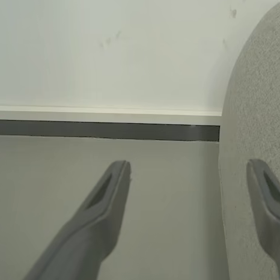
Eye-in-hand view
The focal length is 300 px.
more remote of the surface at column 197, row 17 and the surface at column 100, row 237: The surface at column 197, row 17.
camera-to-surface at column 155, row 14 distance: 18 in.
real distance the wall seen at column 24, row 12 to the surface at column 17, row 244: 14 in.
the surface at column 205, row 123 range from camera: 22 in.
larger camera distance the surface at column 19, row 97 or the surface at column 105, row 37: The surface at column 19, row 97.
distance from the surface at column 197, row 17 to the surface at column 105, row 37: 6 in.
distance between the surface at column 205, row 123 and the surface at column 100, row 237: 19 in.
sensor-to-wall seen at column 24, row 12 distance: 19 in.
